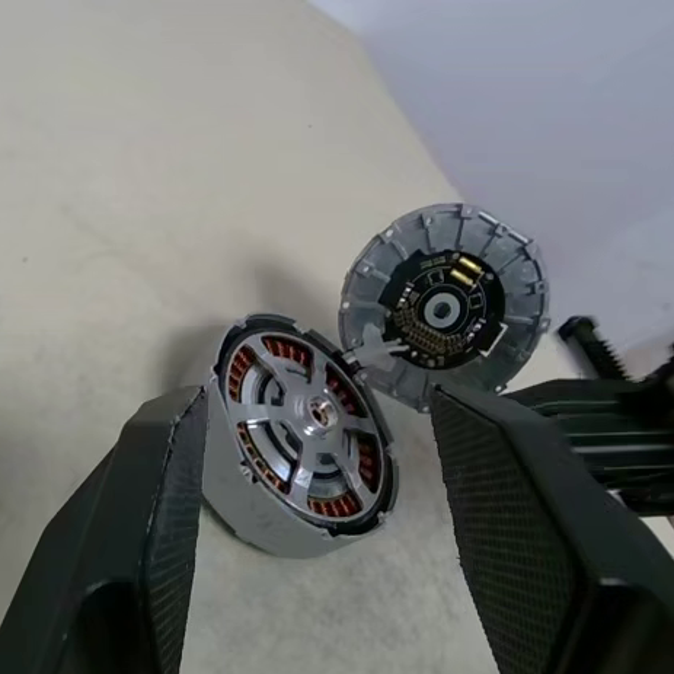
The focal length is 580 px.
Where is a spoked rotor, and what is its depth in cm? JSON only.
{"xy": [309, 424], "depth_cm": 21.0}
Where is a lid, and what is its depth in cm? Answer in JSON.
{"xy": [446, 297], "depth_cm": 23.1}
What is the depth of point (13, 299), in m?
0.179
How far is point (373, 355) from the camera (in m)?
0.241
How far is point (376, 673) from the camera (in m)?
0.203
